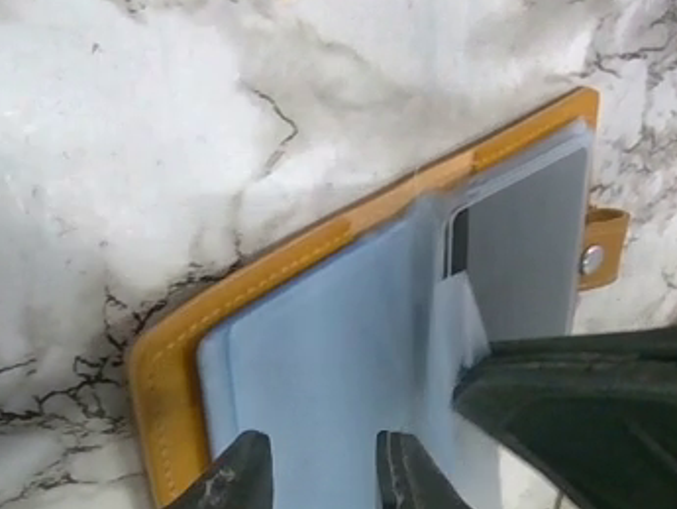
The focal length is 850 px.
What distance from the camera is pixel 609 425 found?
178 mm

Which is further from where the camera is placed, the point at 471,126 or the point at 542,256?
the point at 542,256

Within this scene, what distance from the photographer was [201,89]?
14.7cm

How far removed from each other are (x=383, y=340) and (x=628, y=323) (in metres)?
0.17

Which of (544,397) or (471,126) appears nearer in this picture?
(544,397)

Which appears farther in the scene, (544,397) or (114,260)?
(544,397)

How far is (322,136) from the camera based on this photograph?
0.17 metres

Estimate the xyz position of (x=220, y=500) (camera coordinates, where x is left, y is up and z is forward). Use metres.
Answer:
(0.015, -0.031, 0.106)

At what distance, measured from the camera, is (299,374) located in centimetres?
18.6

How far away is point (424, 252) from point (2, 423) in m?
0.10

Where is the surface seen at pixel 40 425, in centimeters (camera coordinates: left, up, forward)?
(5.1, -2.9, 14.5)

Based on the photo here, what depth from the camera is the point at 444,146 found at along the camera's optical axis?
0.20 metres

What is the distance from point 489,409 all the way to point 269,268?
0.06 m

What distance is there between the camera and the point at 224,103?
0.496 feet

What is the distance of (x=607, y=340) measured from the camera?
0.18 m

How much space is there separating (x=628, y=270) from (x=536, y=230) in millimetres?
99

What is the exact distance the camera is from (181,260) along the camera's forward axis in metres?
0.16
